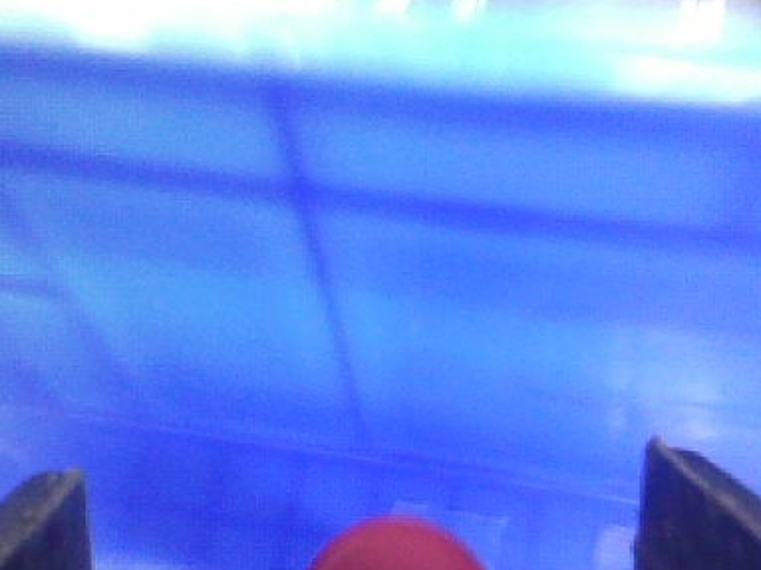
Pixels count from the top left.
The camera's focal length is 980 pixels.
In gripper-forward terms, how far away is the blue crate near (299, 277) from the tips?
1. 4.6 cm
2. 10.2 cm
2
Does reaching the blue crate near (299, 277) mean moving the hand left or right?
1. left
2. right
1
